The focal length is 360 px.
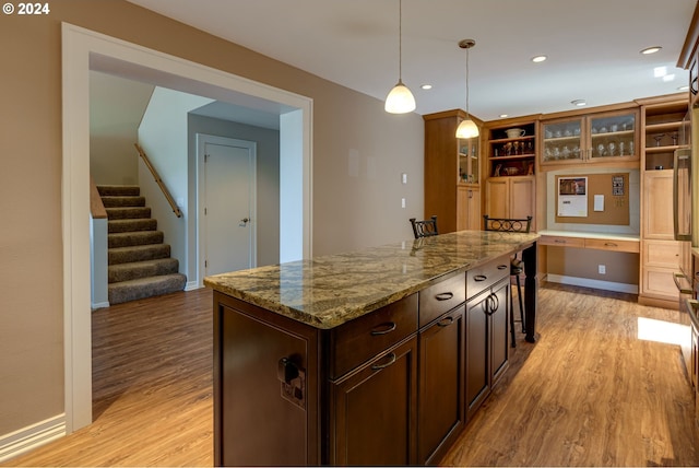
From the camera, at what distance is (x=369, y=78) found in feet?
11.7

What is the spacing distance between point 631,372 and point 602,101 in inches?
131

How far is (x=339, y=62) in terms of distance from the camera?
3.18 metres

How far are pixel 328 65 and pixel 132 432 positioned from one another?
10.0 feet

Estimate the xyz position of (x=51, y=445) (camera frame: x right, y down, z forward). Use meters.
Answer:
(-1.54, 1.09, 1.86)

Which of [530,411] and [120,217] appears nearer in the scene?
[530,411]

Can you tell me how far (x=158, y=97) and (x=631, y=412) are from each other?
6581mm

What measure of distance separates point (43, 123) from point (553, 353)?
3780 millimetres

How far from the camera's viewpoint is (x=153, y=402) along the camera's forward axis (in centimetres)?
225

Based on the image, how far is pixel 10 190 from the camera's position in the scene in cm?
176

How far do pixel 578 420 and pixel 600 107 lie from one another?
4.17m

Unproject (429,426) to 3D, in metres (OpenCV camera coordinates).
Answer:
(0.35, 0.83, 1.55)

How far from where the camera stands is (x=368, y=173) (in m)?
4.19

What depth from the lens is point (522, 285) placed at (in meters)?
5.11

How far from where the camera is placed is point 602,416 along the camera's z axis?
2.11 meters

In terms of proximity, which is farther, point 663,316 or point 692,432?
point 663,316

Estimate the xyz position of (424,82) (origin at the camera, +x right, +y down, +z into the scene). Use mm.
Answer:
(769, -1555, 3693)

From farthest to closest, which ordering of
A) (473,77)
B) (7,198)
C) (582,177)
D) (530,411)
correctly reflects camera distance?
(582,177) → (473,77) → (530,411) → (7,198)

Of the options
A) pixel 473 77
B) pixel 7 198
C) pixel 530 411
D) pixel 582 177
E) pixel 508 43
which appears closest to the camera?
pixel 7 198

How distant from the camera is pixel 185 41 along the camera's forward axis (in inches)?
98.0

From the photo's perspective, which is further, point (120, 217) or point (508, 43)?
point (120, 217)

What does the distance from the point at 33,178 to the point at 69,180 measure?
144mm

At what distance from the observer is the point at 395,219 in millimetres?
4699
